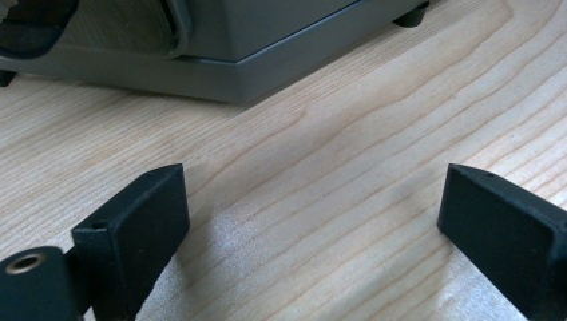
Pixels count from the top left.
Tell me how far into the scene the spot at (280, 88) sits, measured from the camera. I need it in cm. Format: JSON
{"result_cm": 15.9}
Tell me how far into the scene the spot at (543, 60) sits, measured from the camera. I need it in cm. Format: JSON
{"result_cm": 16.5}
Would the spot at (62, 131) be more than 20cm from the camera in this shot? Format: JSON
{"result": false}
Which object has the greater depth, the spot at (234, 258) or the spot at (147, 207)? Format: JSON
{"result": "spot at (234, 258)"}
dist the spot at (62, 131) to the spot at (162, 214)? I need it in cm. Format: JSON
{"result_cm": 11.0}
